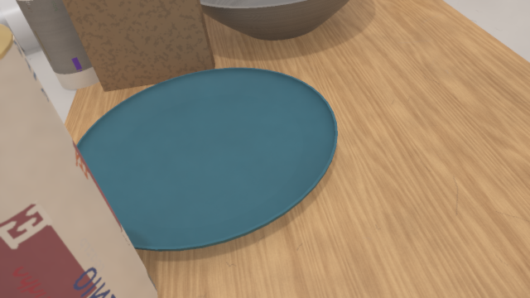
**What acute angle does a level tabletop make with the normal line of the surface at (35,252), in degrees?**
0°

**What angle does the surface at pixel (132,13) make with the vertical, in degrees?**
0°

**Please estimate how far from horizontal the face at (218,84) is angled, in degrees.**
21°

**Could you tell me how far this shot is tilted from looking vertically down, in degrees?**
50°

